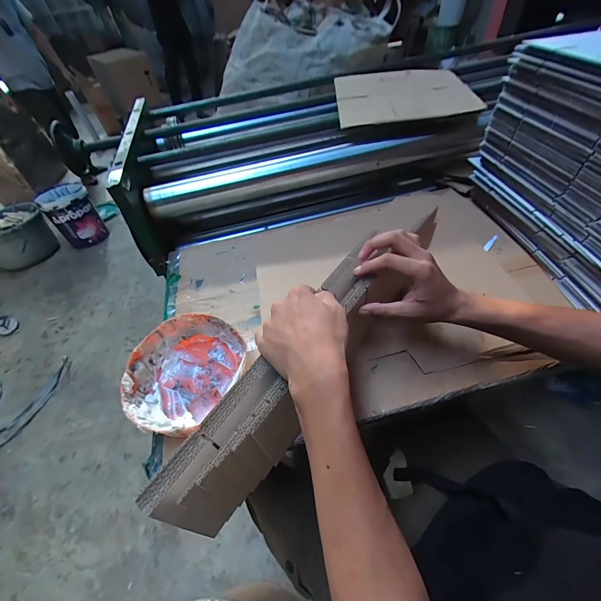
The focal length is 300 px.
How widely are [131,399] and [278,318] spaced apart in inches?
10.97

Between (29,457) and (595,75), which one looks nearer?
(595,75)

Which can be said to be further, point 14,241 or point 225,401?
point 14,241

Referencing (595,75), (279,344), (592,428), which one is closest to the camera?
(279,344)

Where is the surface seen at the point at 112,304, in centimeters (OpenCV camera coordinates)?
(-114.5, 2.2, 183.0)

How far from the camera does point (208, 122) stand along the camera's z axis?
845 mm

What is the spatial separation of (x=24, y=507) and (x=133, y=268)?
4.325ft

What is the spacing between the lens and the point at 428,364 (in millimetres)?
464

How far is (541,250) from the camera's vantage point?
547mm

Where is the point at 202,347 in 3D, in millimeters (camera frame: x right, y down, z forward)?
(-171, 81, 520)

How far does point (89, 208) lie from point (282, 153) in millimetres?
2043

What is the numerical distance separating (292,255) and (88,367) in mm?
1454

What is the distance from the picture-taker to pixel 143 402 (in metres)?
0.444

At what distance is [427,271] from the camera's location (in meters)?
0.359

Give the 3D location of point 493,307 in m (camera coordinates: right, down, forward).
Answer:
(0.251, 0.009, 0.390)

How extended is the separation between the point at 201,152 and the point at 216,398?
59.0 cm

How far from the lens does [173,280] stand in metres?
0.658

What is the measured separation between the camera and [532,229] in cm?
55.2

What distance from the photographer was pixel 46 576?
991 millimetres

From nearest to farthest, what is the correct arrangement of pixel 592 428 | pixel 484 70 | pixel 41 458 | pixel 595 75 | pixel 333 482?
pixel 333 482 < pixel 595 75 < pixel 484 70 < pixel 592 428 < pixel 41 458

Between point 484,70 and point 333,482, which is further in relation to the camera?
point 484,70

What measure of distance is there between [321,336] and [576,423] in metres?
1.366

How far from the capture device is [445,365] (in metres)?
0.457
